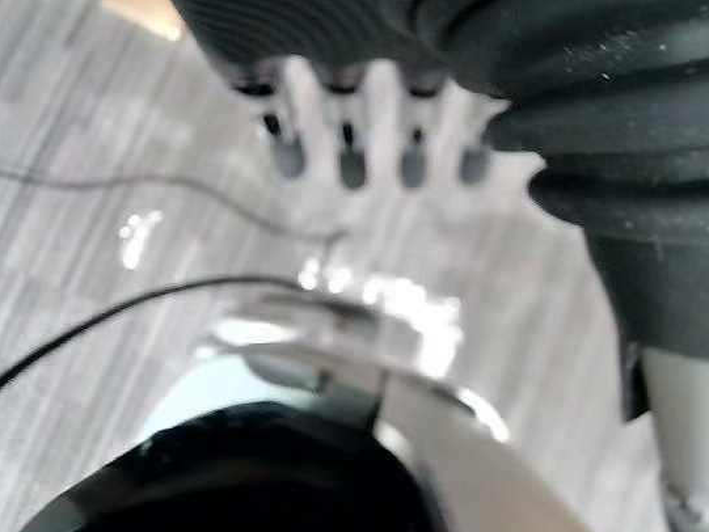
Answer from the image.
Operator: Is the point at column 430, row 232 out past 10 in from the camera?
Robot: Yes
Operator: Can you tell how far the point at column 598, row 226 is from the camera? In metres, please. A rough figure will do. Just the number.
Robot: 0.06
